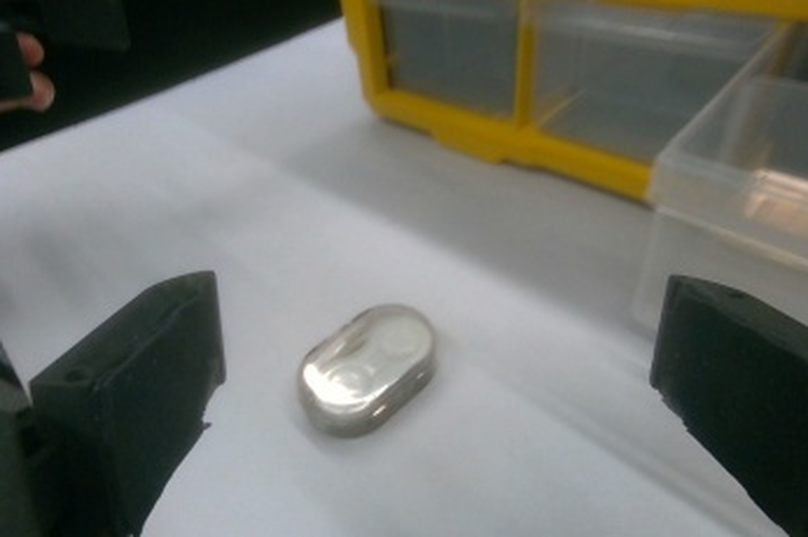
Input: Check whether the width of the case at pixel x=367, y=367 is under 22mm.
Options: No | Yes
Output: No
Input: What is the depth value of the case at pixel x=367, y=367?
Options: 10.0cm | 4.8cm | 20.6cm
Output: 20.6cm
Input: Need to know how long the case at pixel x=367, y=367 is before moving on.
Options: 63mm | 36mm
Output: 63mm
